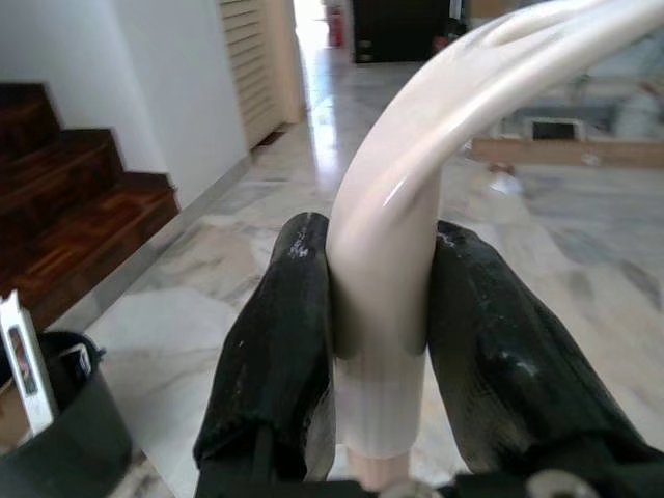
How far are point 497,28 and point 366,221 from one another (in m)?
0.036

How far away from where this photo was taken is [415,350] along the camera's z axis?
0.285ft

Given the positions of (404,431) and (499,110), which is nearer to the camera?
(499,110)

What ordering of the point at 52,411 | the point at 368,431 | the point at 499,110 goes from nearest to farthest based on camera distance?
the point at 499,110 → the point at 368,431 → the point at 52,411

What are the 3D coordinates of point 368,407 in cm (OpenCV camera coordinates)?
(0.8, 3.5, 9.0)

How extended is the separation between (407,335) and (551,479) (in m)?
0.031

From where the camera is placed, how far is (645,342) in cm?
99.9

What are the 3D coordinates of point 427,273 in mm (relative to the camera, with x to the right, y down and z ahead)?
(17, 5, 74)

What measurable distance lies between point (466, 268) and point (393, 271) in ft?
0.038

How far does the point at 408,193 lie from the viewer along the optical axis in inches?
2.53

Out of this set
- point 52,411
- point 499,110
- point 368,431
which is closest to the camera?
point 499,110

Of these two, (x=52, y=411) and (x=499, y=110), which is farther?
(x=52, y=411)

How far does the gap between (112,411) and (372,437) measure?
0.891 m

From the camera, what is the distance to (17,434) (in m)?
0.773

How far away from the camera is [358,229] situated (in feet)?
0.219

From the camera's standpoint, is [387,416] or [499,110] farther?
[387,416]

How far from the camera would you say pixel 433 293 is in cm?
7.6

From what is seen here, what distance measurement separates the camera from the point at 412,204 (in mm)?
66

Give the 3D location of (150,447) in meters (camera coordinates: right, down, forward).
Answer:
(-0.391, 0.438, 0.903)

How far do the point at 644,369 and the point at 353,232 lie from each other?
114.5cm

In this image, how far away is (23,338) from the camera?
0.743 meters

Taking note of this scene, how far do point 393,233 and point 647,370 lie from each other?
114.4 centimetres

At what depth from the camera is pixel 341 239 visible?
0.071m
